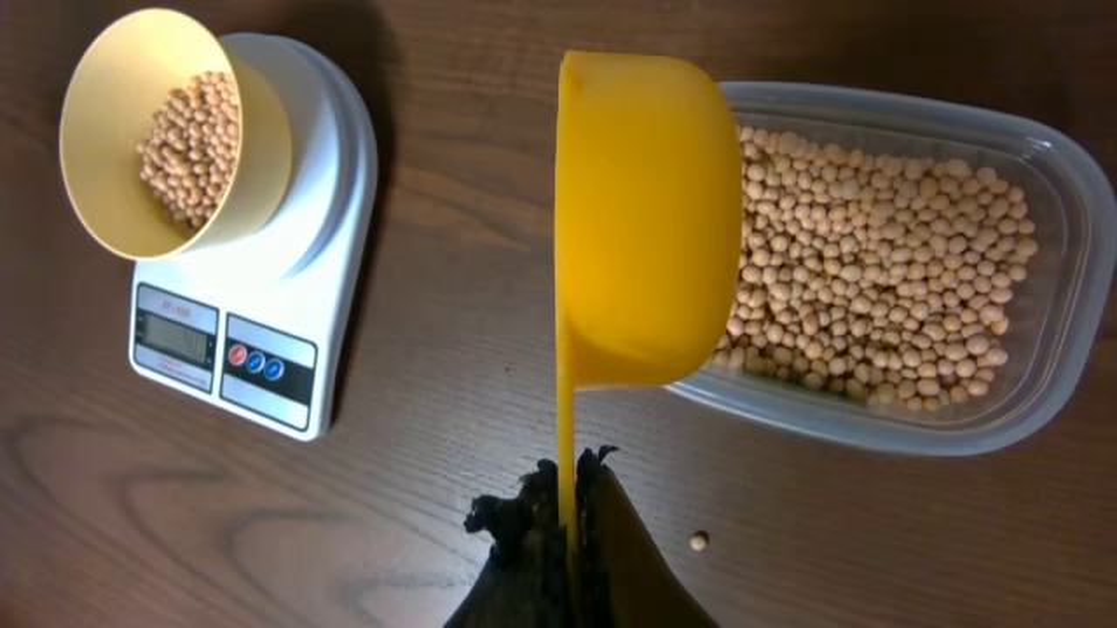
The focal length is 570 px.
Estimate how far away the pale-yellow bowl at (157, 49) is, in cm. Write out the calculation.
True span ≈ 11.7 cm
Edges: (62, 158), (279, 100)
Span in the image = sqrt((279 - 62)^2 + (158 - 100)^2) = 225 px
Distance = focal length * true span / span in the image = 570 * 11.7 / 225 = 29.6 cm
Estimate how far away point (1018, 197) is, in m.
0.196
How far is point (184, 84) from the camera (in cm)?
30.9
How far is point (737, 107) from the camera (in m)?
0.209
